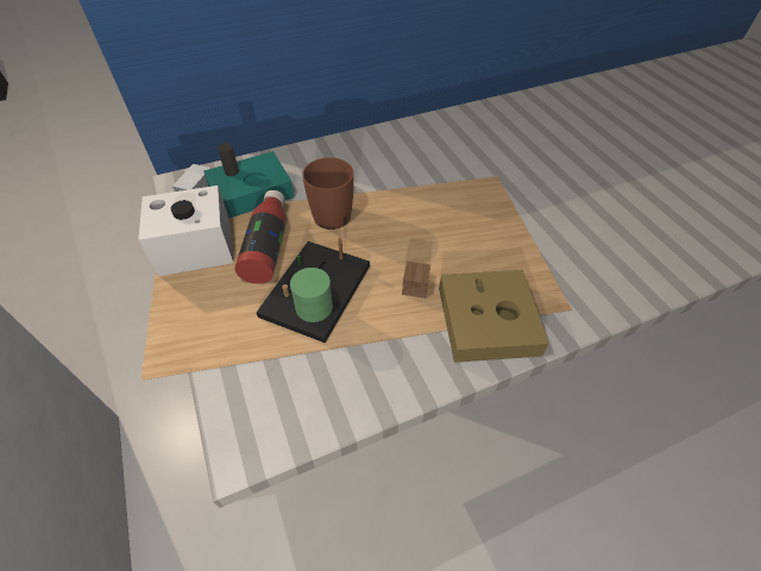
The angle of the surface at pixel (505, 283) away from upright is 90°.
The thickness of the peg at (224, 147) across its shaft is 22 mm.
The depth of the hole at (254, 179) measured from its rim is 5 mm.
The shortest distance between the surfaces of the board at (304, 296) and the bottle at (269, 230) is 10 mm.
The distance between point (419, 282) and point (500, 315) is 111 mm.
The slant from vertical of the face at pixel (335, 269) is 90°.
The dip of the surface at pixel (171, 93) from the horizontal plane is 90°.
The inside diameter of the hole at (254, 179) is 34 mm.
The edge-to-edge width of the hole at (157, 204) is 21 mm.
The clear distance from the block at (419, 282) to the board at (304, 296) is 53 mm.
